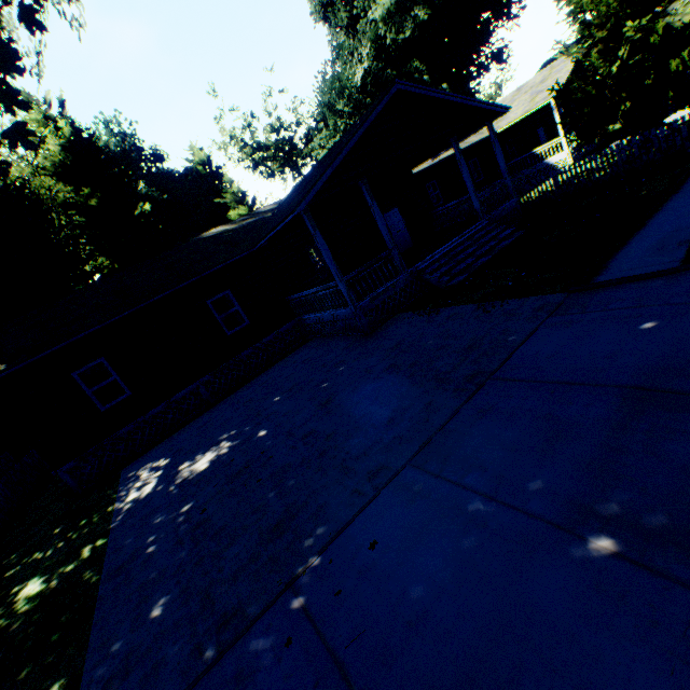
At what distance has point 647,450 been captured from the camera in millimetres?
3375

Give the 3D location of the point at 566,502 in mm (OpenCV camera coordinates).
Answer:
(2107, 1502, 3281)

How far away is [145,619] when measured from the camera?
15.7 ft

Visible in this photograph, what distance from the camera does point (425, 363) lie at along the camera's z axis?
760cm

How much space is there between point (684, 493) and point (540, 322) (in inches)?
167

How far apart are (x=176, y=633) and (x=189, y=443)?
6.97 metres

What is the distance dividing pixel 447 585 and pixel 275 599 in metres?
2.09

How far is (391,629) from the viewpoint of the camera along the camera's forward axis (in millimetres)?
3068

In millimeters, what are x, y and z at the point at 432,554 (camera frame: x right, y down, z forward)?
(894, 2134, 3512)

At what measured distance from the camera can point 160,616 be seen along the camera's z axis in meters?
4.70

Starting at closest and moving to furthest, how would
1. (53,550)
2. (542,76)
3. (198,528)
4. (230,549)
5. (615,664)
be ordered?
(615,664) < (230,549) < (198,528) < (53,550) < (542,76)

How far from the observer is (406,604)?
10.5 feet

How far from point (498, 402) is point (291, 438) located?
4378 mm

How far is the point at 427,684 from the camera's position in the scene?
102 inches

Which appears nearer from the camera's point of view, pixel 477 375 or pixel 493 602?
pixel 493 602

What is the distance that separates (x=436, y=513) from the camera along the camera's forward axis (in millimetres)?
3947

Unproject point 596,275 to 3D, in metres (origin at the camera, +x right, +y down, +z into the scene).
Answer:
(5.22, -1.44, 7.15)

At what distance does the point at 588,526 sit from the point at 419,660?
5.93ft

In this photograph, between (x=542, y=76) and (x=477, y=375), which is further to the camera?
(x=542, y=76)

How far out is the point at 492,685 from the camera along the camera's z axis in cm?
242

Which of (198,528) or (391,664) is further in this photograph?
(198,528)

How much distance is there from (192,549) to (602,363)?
689 cm

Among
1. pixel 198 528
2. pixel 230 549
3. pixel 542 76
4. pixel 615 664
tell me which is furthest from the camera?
pixel 542 76
